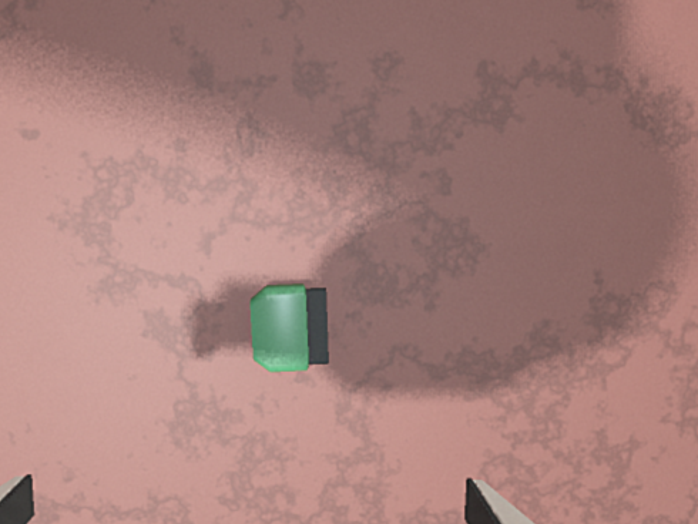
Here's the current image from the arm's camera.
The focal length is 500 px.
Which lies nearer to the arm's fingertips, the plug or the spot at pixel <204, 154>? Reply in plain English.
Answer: The plug is the nearer one.
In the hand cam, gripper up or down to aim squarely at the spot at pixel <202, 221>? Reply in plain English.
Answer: Move up in the image.
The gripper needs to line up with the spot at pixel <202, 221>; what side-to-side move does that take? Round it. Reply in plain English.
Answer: I'd say 1 inch to the left.
